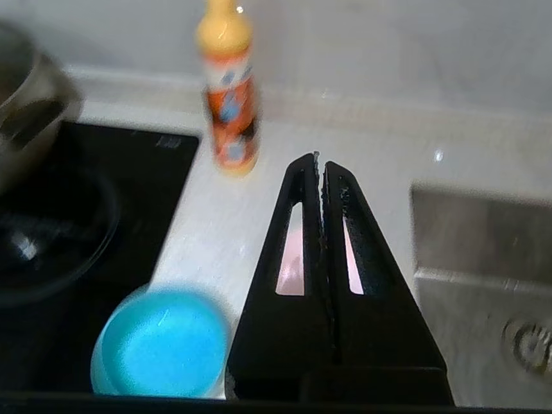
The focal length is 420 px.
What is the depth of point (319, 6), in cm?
51.3
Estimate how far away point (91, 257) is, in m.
0.459
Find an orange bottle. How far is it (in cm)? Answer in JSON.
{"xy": [224, 29], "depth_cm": 40.3}
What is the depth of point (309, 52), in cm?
56.4
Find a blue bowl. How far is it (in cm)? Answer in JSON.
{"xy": [161, 347], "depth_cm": 40.5}
